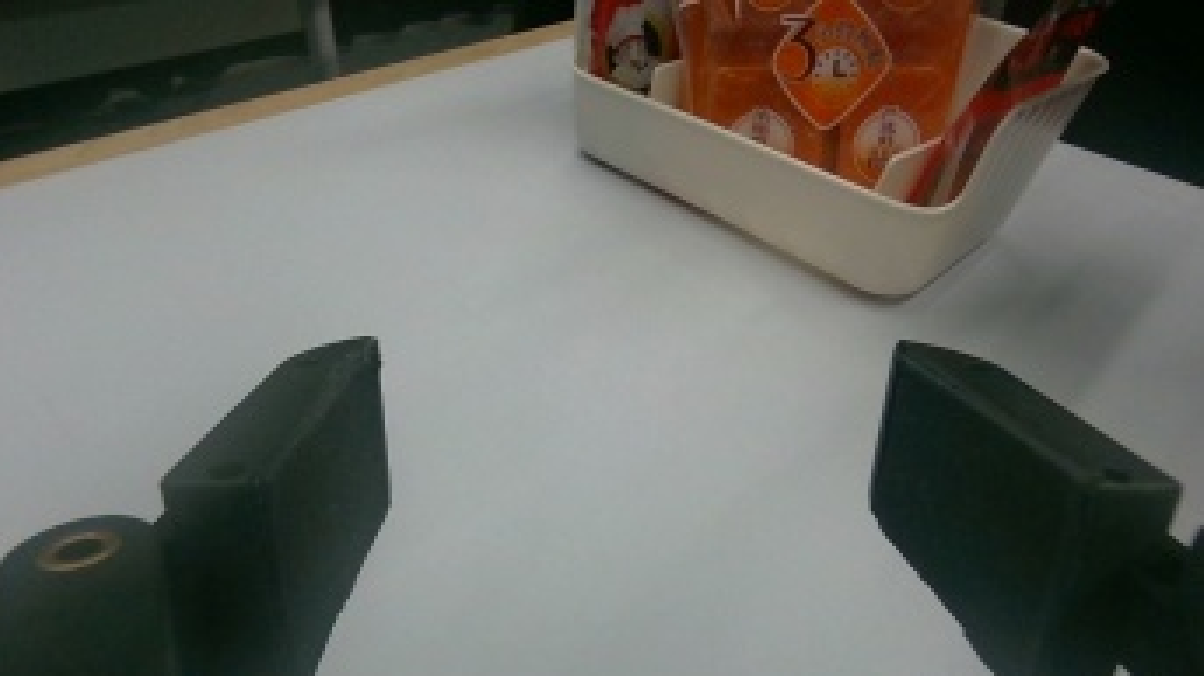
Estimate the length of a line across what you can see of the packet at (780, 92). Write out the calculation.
True size ≈ 13.2 cm
Endpoints: (687, 92), (950, 92)
Size in the image = 950 − 687 = 263 px
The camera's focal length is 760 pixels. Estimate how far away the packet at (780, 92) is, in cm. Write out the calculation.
Depth = focal length × true size ÷ size in the image = 760 × 13.2 ÷ 263 = 38.1 cm
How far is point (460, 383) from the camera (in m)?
0.296
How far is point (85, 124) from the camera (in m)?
1.816
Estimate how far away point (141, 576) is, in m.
0.066
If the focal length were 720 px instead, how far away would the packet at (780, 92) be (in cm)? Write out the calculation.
Depth = focal length × true size ÷ size in the image = 720 × 13.2 ÷ 263 = 36.1 cm
